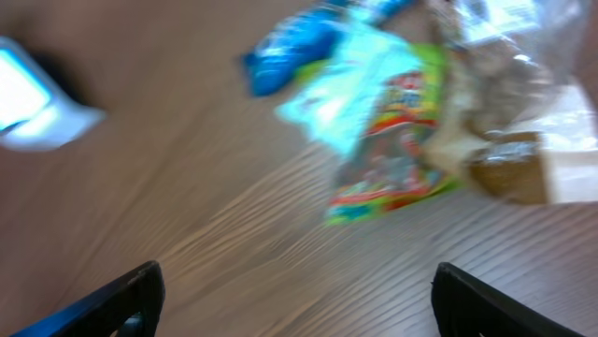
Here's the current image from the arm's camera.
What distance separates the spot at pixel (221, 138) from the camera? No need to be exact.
0.38 metres.
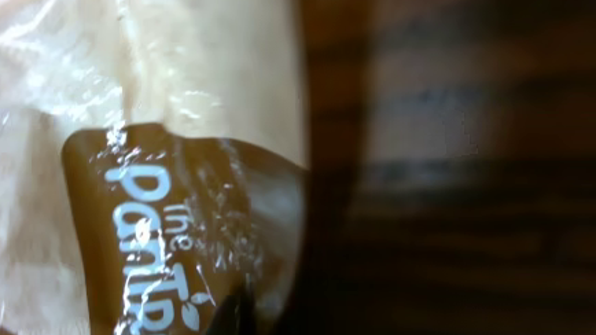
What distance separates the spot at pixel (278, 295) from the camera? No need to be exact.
0.09 metres.
